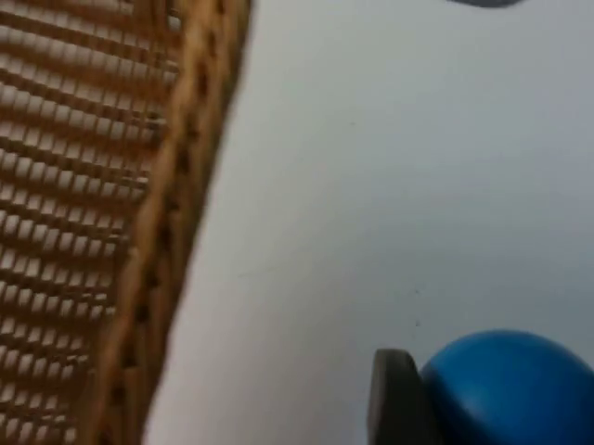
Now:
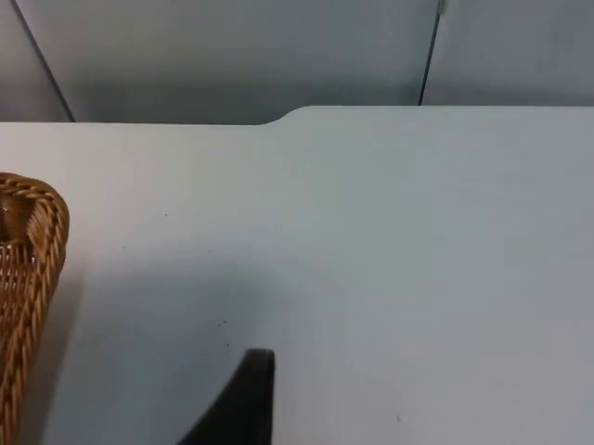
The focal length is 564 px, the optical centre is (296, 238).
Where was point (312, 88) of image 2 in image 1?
out of view
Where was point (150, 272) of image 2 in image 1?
[320, 191]
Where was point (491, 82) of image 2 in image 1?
out of view
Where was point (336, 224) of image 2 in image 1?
[573, 181]
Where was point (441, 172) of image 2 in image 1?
out of view
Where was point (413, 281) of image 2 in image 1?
out of view
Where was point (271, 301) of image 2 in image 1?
[469, 271]
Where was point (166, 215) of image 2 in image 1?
[347, 114]
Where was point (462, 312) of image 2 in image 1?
out of view
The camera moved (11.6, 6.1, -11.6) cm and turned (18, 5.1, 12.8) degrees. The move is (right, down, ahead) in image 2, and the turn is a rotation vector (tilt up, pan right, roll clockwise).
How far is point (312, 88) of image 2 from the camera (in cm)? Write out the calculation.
Same point in image 1: out of view, so can't triangulate
Estimated depth ≈ 61.1 cm
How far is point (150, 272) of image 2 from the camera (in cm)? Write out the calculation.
Same point in image 1: (320, 191)
Lens distortion: small
With the camera's turn undone = (320, 191) rotated by (-18, -5.1, -12.8) degrees = (279, 371)
Disparity in x = 279 − 150 = 129 px
Pixels from centre = 279 − 296 = -17 px
Depth = (focal length × move right − pixels from centre × move ahead) ÷ disparity = (564 × 11.6 − (-17) × (-11.6)) ÷ 129 = (6542.4 − 197.2) ÷ 129 = 6345.2 ÷ 129 = 49.2 cm
